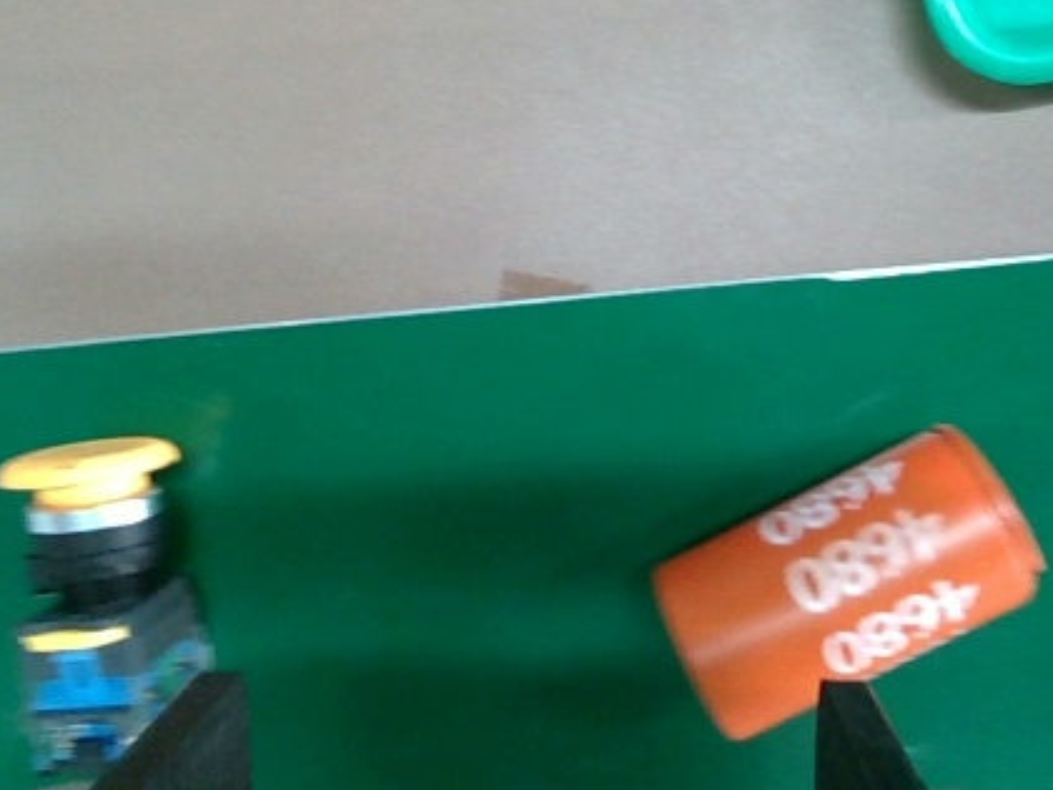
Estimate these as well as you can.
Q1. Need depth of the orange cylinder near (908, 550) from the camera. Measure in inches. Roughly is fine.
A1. 9 inches

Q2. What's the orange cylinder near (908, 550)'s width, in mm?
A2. 46 millimeters

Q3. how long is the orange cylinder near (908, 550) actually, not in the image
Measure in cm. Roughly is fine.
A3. 8 centimeters

